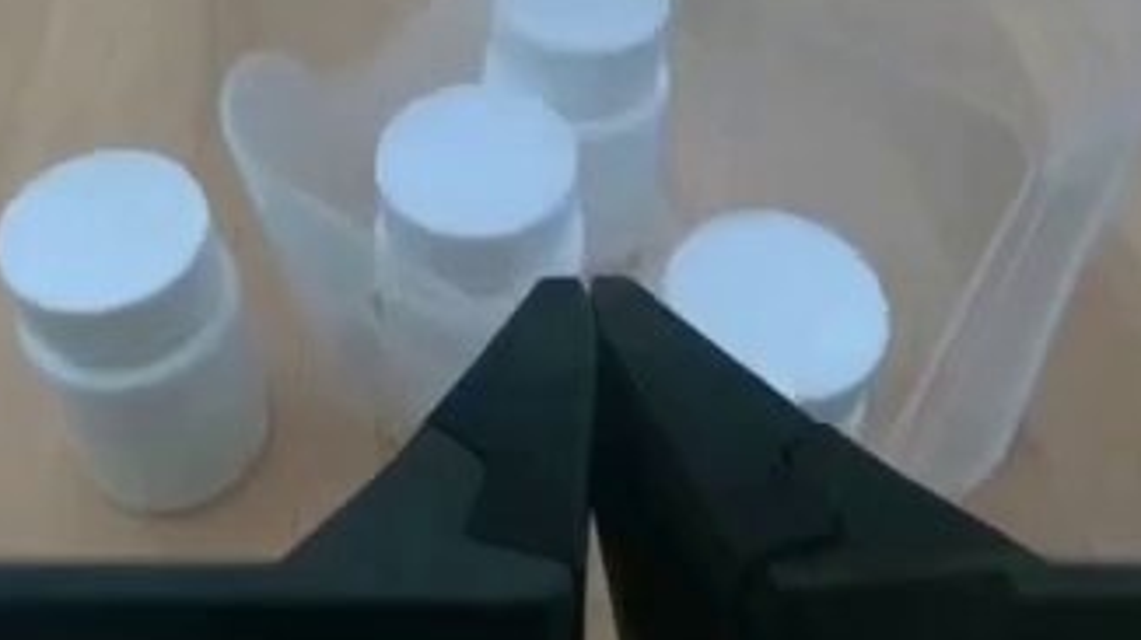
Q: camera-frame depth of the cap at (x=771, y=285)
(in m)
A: 0.18 metres
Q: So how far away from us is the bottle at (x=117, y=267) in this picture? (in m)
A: 0.19 metres
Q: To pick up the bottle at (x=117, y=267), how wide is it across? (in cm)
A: 4 centimetres
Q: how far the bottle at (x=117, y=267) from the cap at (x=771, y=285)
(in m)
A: 0.11 metres
